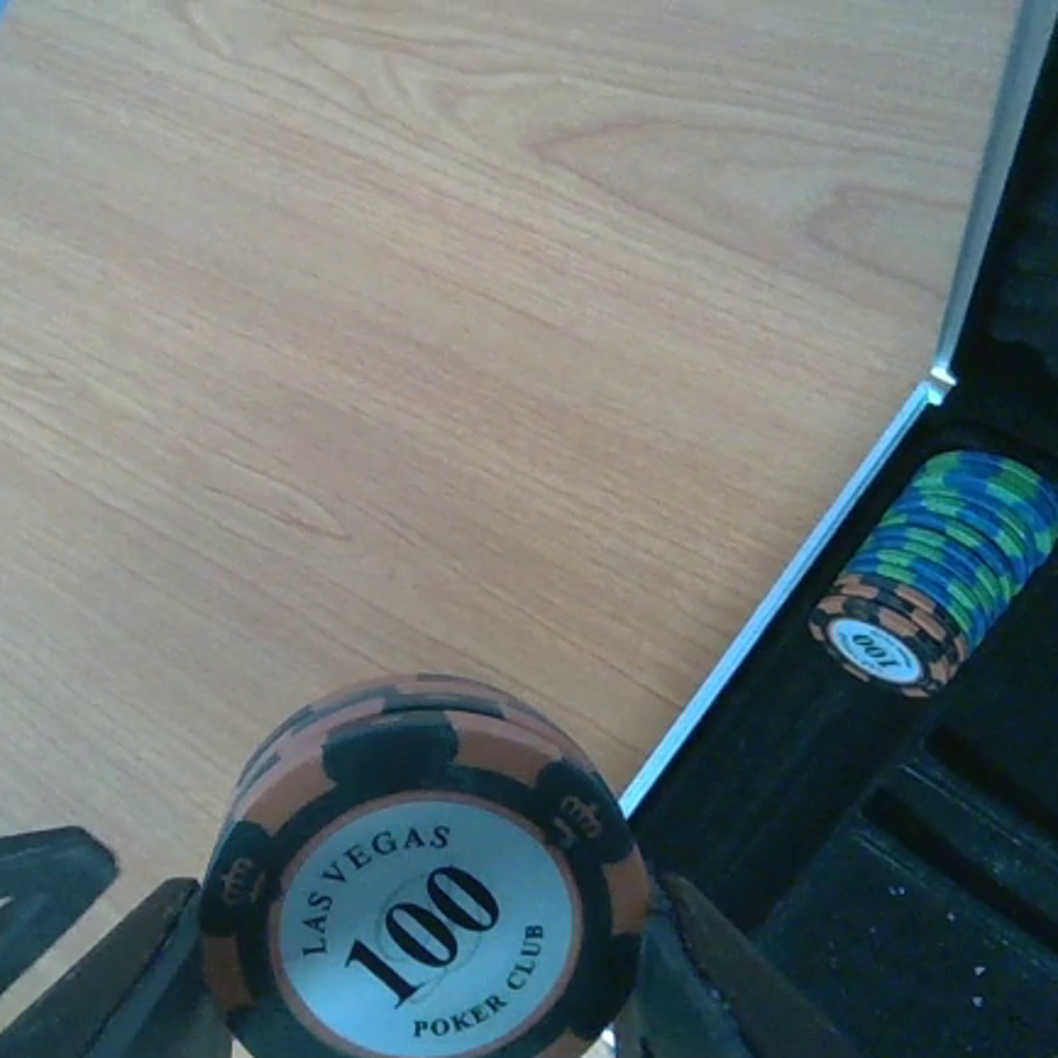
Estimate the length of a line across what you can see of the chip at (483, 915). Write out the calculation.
Physical span ≈ 3.8 cm
Edges: (221, 841), (637, 959)
Apparent span = √((637 - 221)² + (959 - 841)²) = 432 px
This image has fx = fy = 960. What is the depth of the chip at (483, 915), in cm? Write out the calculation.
Depth = focal length · physical span / apparent span = 960 · 3.8 / 432 = 8.4 cm
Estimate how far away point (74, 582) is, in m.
0.40
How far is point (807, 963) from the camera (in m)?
0.28
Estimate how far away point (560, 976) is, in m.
0.09
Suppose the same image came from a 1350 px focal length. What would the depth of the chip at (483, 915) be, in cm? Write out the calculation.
Depth = focal length · physical span / apparent span = 1350 · 3.8 / 432 = 11.9 cm
